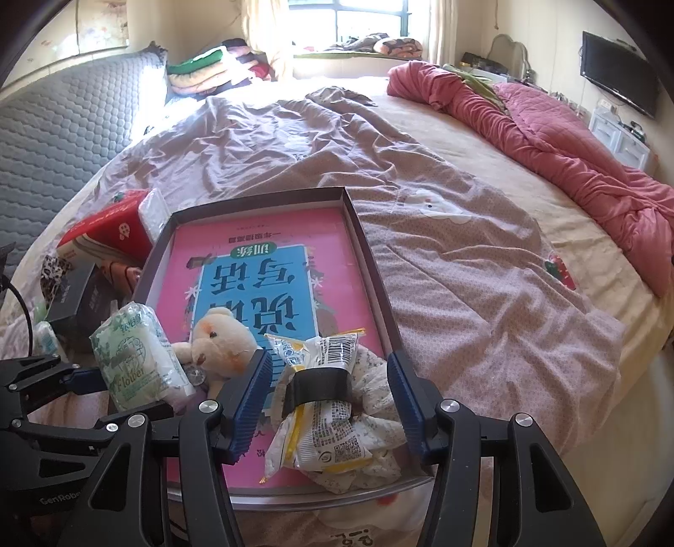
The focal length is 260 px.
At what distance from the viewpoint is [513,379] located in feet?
0.566

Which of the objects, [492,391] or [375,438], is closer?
[375,438]

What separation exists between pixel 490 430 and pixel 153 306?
0.284 meters

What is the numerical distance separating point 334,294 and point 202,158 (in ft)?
1.498

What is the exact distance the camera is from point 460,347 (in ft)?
0.622

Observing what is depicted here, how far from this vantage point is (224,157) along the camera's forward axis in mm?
458

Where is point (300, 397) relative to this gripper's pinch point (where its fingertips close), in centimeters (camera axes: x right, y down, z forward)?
(-1.8, 2.3, 0.4)

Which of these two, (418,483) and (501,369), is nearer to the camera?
(418,483)

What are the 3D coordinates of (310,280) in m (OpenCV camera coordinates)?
(-0.020, -0.008, 0.243)

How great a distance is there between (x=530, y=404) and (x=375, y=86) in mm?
1481

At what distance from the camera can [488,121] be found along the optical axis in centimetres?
53.6

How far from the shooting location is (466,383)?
0.175 m

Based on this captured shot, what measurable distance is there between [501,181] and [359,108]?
39.1 centimetres

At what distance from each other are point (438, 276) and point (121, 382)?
280 mm

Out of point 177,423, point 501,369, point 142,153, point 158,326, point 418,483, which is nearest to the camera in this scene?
point 177,423

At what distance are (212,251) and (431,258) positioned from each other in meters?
0.243

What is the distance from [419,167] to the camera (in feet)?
1.241

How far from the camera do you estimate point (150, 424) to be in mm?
62

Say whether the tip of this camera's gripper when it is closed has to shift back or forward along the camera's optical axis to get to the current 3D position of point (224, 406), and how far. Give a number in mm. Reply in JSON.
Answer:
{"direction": "back", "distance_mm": 52}

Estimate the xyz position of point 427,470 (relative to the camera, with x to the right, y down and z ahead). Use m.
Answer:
(0.056, 0.107, 0.118)

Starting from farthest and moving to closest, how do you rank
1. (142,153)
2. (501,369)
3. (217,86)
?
(217,86), (142,153), (501,369)

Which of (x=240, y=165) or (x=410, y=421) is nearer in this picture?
(x=410, y=421)

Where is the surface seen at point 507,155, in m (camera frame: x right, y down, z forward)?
(0.462, -0.349, 0.505)

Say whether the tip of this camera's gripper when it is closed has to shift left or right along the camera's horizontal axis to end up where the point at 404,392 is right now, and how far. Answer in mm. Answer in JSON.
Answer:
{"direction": "right", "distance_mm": 26}

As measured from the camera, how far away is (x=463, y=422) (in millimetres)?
66

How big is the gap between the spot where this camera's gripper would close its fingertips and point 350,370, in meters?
0.029

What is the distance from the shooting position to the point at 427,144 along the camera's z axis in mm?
499
